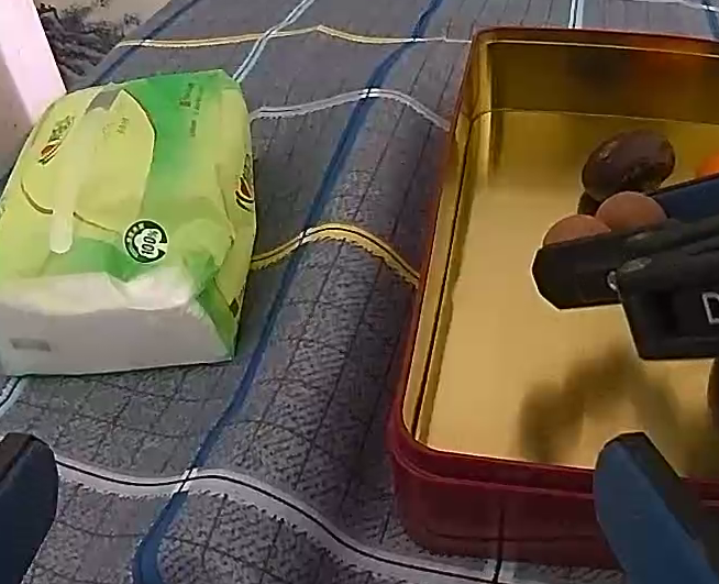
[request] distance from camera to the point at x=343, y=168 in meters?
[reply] Around 0.287 metres.
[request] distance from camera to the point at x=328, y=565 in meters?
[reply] Around 0.177 metres.
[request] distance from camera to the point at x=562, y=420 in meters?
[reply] Around 0.212 metres.
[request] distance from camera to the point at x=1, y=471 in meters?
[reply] Around 0.092 metres.
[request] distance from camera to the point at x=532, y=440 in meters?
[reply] Around 0.208 metres.
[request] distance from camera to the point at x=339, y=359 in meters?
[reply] Around 0.212 metres.
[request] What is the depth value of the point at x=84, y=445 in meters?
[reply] Around 0.221 metres.
